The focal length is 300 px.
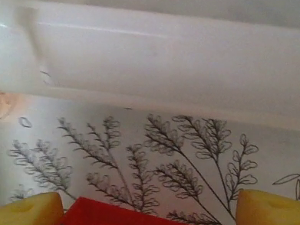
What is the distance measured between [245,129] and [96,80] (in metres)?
0.06

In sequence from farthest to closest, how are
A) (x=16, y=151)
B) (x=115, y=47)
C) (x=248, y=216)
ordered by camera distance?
(x=16, y=151) → (x=248, y=216) → (x=115, y=47)

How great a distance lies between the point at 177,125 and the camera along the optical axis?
0.10 meters

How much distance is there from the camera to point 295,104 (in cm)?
6.7

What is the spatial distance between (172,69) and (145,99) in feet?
0.04

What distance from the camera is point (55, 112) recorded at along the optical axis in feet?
0.35

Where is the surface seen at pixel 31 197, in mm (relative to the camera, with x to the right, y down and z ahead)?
(-34, 25, 87)

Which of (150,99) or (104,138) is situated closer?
(150,99)

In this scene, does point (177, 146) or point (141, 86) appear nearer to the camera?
point (141, 86)

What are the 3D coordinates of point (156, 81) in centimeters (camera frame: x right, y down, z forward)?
(0.1, -0.7, 6.7)

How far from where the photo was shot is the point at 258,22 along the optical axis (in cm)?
9.9

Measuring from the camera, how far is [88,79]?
6.9 centimetres

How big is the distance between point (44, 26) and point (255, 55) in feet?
0.14

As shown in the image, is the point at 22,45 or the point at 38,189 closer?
the point at 22,45

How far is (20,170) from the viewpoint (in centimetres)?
11.0

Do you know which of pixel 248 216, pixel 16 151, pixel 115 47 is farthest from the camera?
pixel 16 151

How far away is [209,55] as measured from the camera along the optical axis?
0.199 feet

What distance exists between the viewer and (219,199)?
0.346 ft

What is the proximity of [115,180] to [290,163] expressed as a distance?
0.198 feet

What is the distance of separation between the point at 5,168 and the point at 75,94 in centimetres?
5.5

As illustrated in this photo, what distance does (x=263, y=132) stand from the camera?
4.05 inches

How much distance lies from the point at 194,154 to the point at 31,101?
0.201 feet

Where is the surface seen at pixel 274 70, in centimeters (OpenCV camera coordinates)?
(2.6, -0.9, 6.2)
